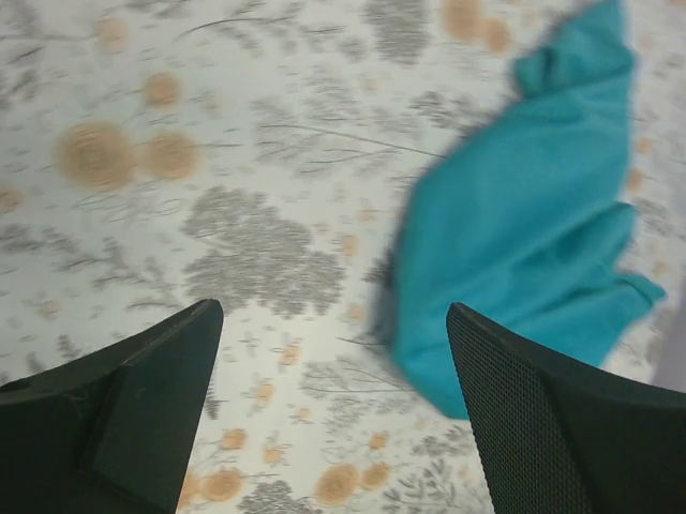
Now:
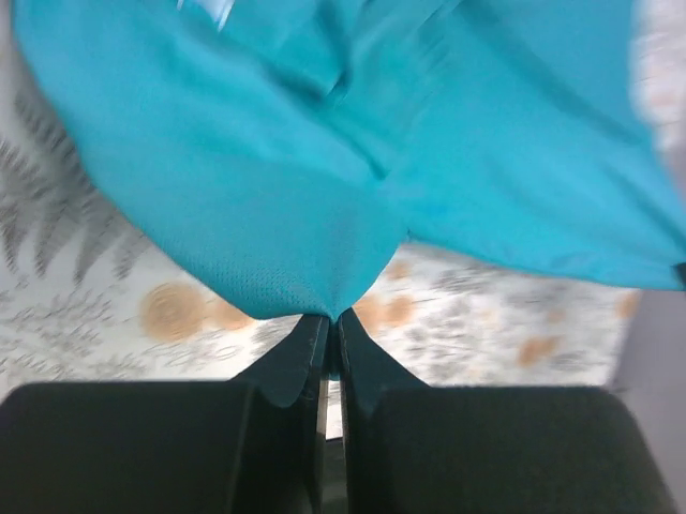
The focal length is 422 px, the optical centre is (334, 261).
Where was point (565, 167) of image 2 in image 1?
hidden
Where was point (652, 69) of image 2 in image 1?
[647, 242]
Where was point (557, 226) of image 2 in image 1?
hidden
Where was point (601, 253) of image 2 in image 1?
hidden
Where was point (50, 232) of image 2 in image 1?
hidden
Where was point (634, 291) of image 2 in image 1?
hidden
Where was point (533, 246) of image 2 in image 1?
hidden
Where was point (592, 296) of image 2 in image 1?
hidden
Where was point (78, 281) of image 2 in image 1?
hidden
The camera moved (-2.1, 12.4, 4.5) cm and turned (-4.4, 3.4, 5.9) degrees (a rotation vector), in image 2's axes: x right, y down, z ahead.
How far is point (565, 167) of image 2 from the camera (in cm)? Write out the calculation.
Match in image 1: hidden, so can't triangulate
Depth: about 38.8 cm
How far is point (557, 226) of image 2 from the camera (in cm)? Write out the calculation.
Match in image 1: hidden, so can't triangulate
Depth: about 38.3 cm
